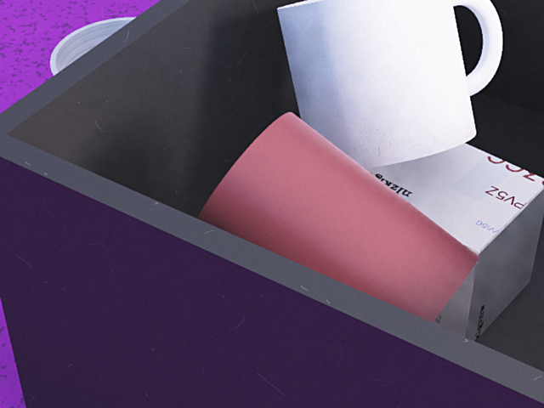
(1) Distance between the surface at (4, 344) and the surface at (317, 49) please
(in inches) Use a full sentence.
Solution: The vector from the surface at (4, 344) to the surface at (317, 49) has a length of 9.0 inches.
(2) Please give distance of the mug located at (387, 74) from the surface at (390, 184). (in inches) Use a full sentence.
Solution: The 3D distance between the mug located at (387, 74) and the surface at (390, 184) comes to 3.1 inches.
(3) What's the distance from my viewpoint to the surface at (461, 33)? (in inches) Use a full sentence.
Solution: The surface at (461, 33) has a depth from the camera of 28.6 inches.
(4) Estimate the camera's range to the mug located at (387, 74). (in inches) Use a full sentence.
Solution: In camera coordinates, the mug located at (387, 74) has a depth of 19.6 inches.
